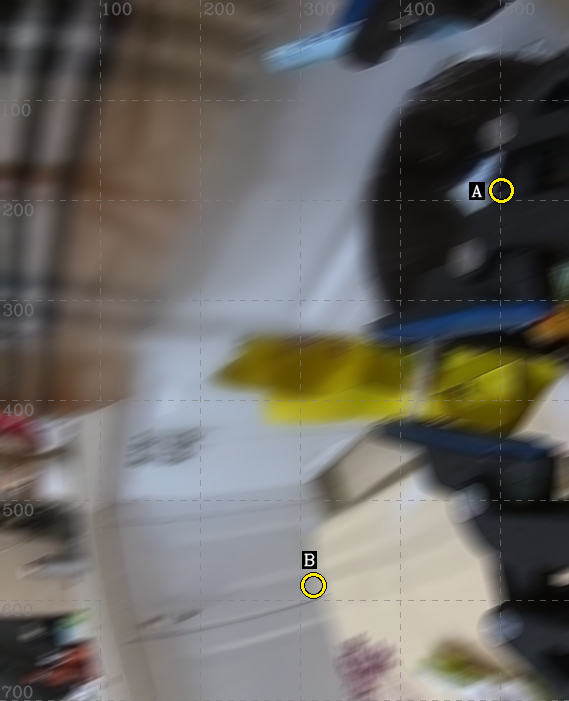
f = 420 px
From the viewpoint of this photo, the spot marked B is 1019 mm away.
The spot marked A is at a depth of 73 mm.
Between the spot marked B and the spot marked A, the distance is 1165 mm.
